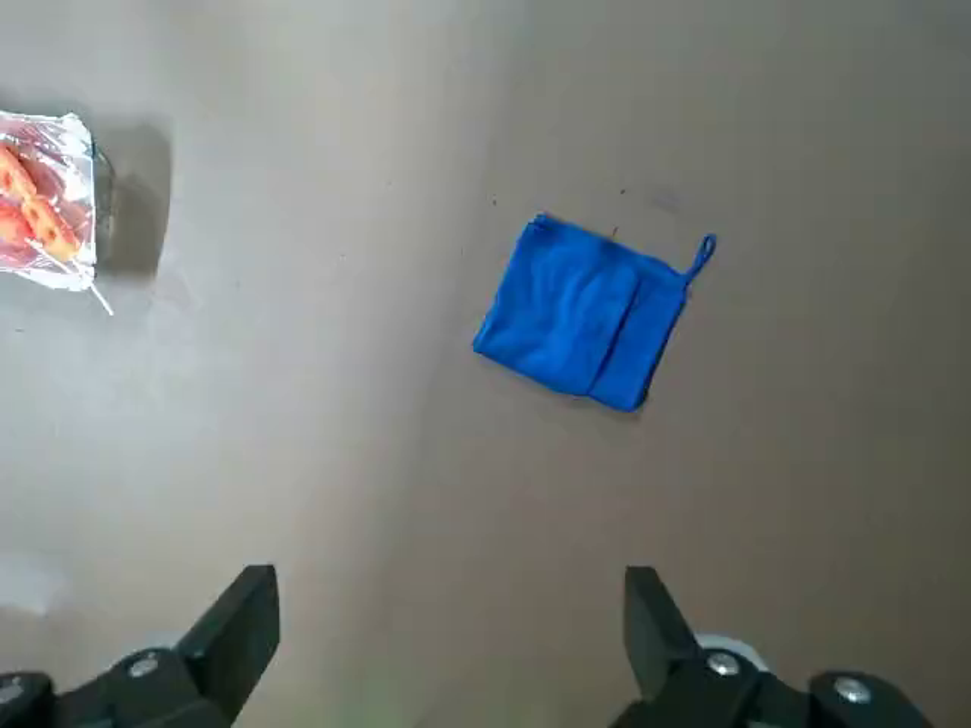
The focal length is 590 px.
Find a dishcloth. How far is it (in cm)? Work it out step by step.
Pixel: (586, 311)
Edge pixels: (509, 259), (672, 329)
Apparent span = √((672 − 509)² + (329 − 259)²) = 177 px
Actual span ≈ 17.2 cm
Distance from the camera = focal length × actual span / apparent span = 590 × 17.2 / 177 = 57.3 cm
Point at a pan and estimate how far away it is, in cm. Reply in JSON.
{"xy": [46, 197], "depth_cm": 54.5}
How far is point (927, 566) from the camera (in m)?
0.603
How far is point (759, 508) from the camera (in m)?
0.599
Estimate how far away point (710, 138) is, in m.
0.547
